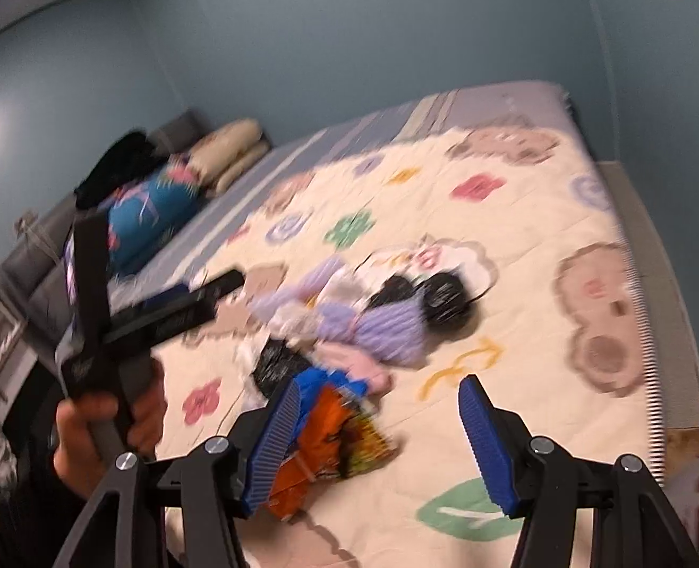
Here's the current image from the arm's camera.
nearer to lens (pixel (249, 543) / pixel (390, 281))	pixel (249, 543)
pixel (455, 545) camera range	6.1 in
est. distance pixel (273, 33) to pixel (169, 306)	78.7 in
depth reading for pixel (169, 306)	7.5 in
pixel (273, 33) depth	57.9 in
